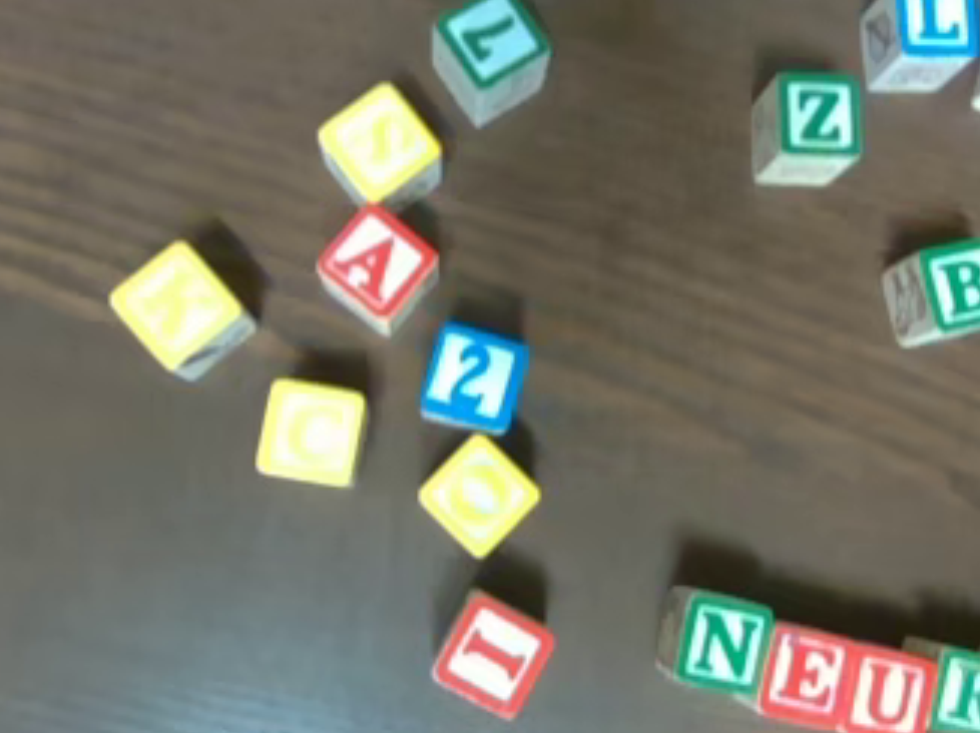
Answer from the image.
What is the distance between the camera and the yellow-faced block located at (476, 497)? 31.6 cm
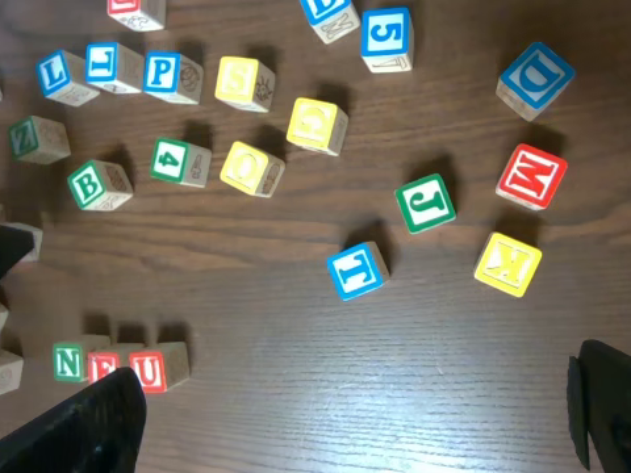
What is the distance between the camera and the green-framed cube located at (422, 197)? 26.4 cm
